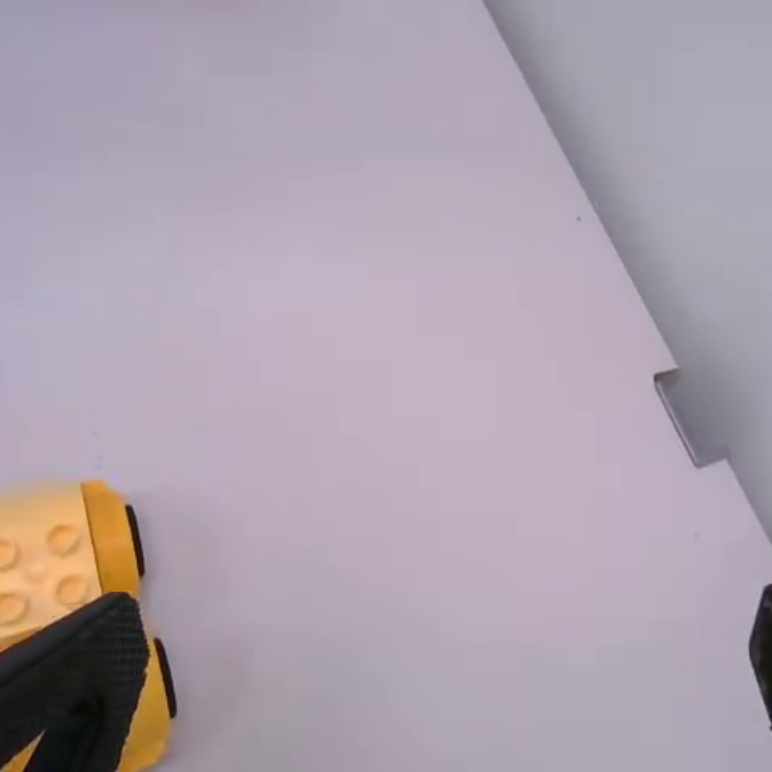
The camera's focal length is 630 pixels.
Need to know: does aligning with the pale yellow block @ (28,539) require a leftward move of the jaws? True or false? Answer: true
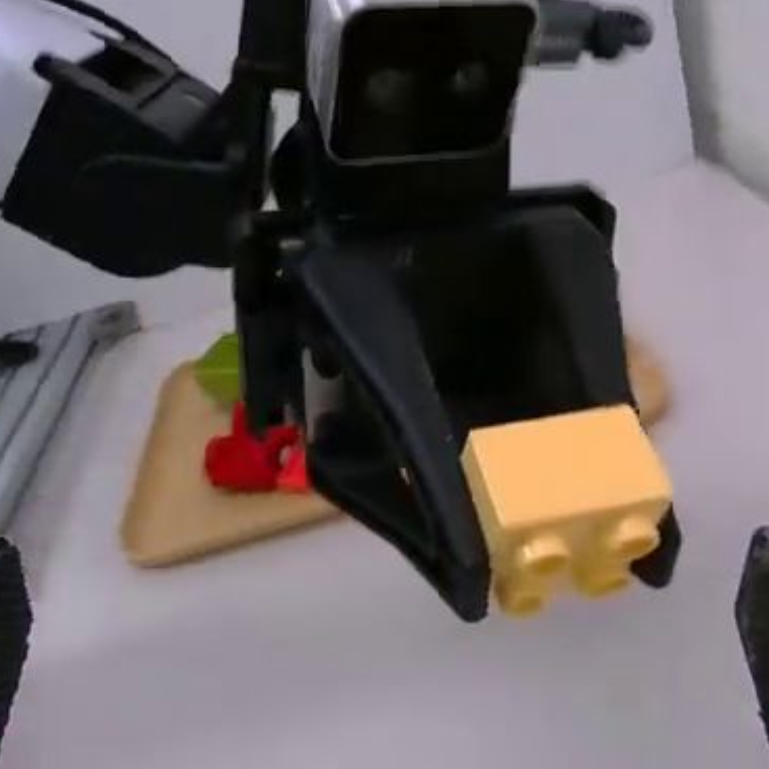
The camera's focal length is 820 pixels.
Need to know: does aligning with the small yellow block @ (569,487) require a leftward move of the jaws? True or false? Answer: false
